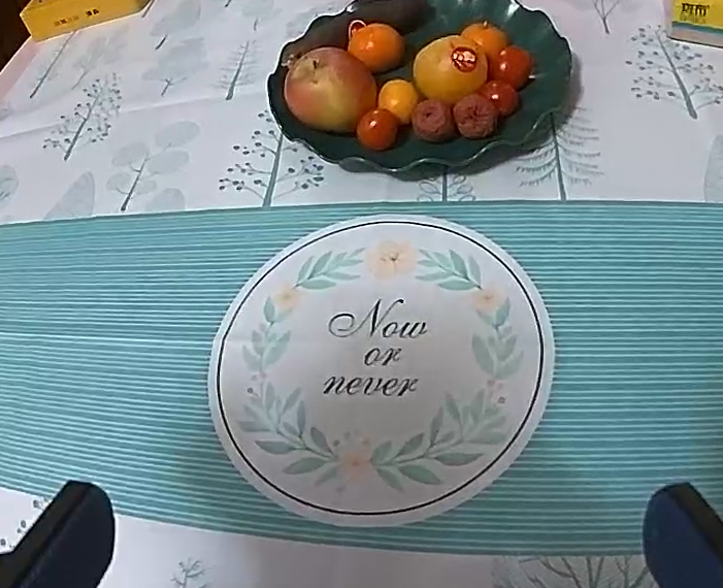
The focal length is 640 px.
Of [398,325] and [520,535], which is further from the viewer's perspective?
[398,325]

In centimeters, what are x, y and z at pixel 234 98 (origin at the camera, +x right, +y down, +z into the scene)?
(-11.5, -17.6, 54.3)

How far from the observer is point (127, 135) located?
54.6 centimetres

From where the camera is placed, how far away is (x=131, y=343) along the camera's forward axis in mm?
410

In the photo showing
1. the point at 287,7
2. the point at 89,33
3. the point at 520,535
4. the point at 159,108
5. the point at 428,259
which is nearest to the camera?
the point at 520,535

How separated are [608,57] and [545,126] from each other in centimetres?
11.1

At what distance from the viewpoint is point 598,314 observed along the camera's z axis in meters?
0.355

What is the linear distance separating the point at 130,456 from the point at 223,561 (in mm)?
93

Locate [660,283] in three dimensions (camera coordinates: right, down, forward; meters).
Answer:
(0.184, -0.007, 0.357)

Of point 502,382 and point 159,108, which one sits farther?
point 159,108

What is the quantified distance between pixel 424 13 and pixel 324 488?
423 millimetres

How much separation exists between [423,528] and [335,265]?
181 mm

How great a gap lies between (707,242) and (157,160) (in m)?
0.435

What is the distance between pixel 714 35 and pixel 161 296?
511 mm

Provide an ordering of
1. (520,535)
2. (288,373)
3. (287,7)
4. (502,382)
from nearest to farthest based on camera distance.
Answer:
(520,535)
(502,382)
(288,373)
(287,7)

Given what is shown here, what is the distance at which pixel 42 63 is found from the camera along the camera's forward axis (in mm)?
689

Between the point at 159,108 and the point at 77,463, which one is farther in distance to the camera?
the point at 159,108

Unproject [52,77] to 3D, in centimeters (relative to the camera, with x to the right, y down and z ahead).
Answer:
(-37.0, -25.8, 65.7)

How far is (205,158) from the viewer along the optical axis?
0.503 metres

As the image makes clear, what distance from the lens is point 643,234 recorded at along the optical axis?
1.247ft

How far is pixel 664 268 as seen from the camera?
1.189 ft

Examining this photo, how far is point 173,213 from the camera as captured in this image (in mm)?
472

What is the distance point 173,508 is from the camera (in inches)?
13.29
